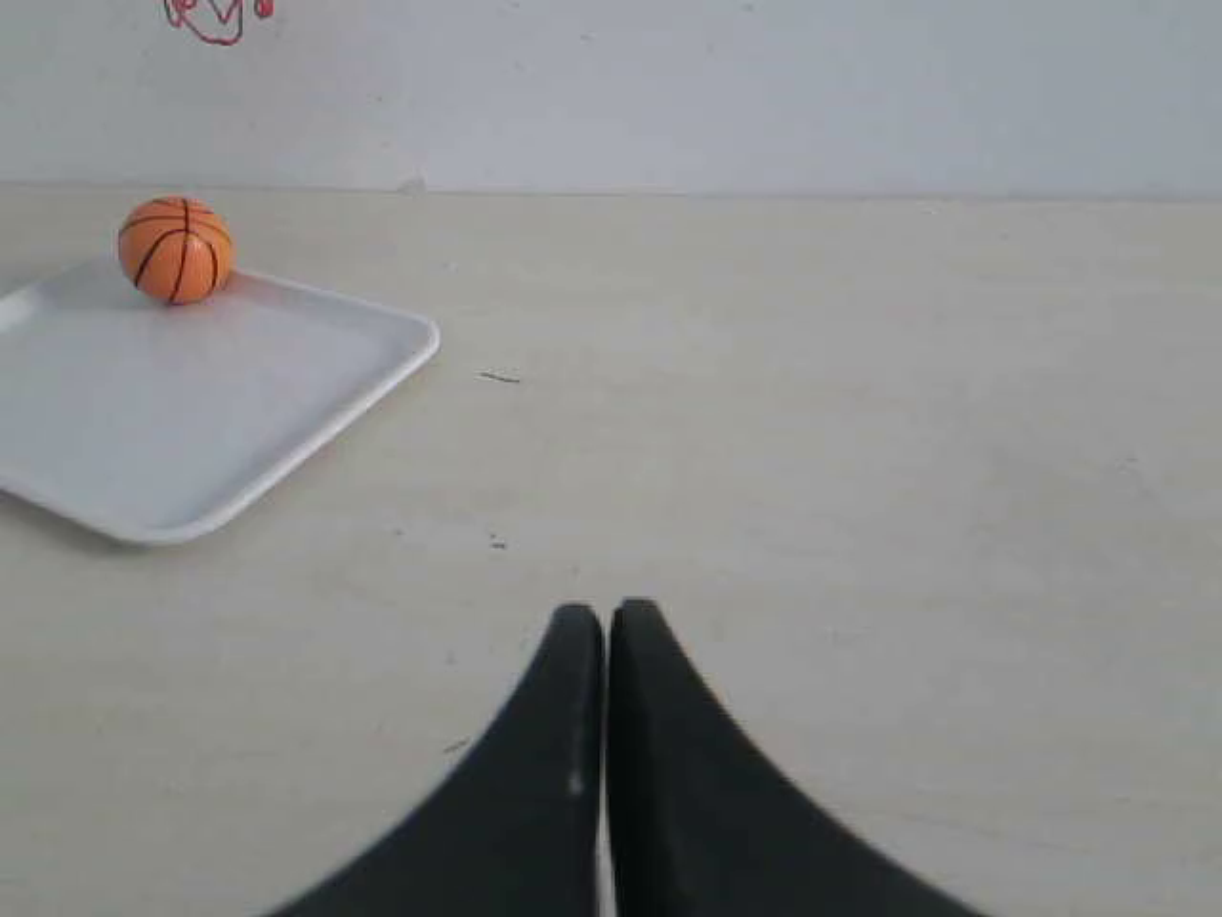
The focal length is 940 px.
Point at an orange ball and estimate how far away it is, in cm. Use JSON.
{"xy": [178, 251], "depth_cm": 51.9}
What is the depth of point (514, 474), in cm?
42.1
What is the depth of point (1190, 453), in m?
0.42
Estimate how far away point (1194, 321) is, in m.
0.52
